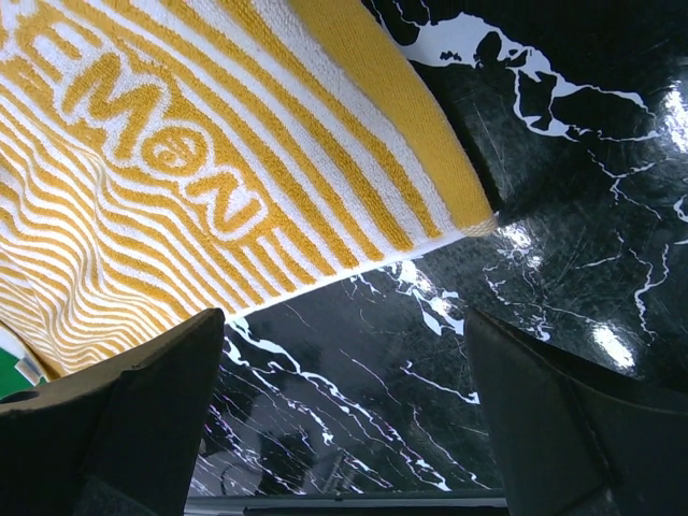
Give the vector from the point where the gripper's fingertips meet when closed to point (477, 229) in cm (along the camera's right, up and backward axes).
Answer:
(5.0, 3.2, -0.6)

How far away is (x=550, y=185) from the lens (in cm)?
14.3

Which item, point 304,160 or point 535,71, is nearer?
point 535,71

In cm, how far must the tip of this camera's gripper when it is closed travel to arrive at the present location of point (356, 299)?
7.3

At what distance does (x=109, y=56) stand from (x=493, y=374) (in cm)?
18.4

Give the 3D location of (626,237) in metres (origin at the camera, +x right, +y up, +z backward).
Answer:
(0.095, 0.009, -0.143)

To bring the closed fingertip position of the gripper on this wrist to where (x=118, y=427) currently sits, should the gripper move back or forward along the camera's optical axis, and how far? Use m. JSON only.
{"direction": "back", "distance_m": 0.068}

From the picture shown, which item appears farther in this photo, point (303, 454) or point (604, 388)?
point (303, 454)

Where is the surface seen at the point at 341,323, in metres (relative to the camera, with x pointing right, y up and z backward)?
(-0.004, -0.034, -0.239)

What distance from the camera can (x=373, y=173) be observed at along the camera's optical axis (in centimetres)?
16.4

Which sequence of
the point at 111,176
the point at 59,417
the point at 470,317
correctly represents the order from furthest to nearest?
the point at 111,176
the point at 470,317
the point at 59,417

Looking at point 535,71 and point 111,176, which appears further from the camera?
point 111,176

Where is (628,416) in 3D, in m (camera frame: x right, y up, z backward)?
(0.043, -0.023, -0.063)

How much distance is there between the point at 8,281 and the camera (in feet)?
1.347

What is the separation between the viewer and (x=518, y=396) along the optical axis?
0.103 metres

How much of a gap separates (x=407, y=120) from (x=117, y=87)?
12.2 centimetres

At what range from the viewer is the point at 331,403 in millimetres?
304

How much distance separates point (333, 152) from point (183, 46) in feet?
0.214

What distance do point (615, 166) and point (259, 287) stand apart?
0.182 meters

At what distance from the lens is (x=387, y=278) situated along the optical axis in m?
0.203

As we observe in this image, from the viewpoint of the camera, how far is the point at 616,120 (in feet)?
0.405

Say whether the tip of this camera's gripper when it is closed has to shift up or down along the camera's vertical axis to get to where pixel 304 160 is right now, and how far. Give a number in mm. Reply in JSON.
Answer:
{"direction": "up", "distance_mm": 61}

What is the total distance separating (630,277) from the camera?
5.97 inches

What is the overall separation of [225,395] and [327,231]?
247 mm

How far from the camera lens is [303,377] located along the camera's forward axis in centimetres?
29.7

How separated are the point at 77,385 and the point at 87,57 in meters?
0.146

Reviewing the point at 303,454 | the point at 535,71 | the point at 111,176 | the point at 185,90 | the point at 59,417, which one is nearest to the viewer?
the point at 59,417
